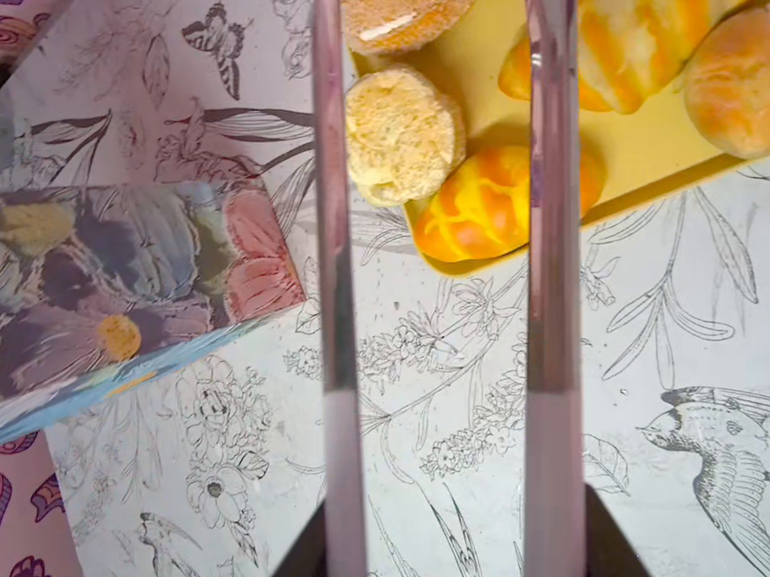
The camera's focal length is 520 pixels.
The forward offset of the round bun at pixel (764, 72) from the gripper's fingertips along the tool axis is 7in.
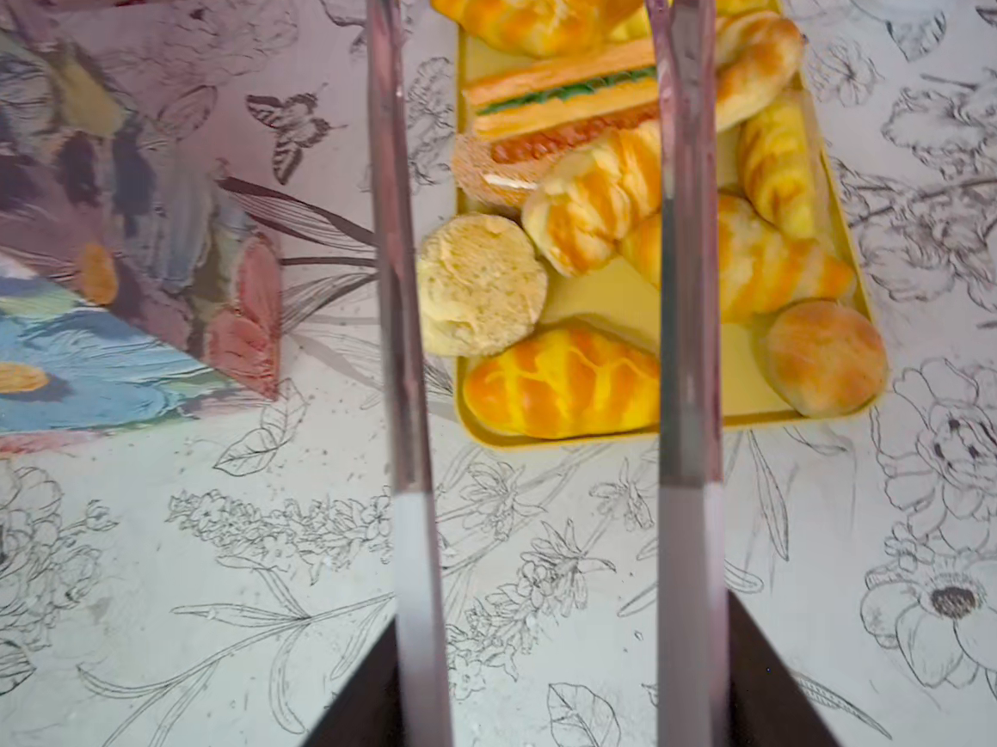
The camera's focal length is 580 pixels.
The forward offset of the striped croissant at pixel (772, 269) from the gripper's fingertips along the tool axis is 10in.
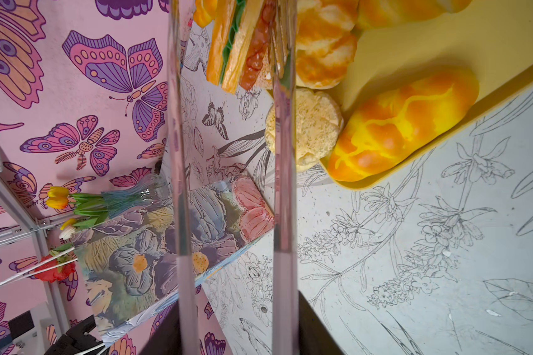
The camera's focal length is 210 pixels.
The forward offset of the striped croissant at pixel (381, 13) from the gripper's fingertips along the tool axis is 6in.
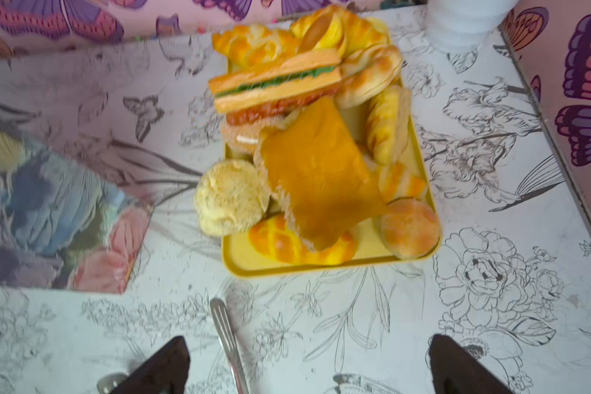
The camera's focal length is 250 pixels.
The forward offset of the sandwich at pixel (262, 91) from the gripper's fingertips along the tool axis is 7in.
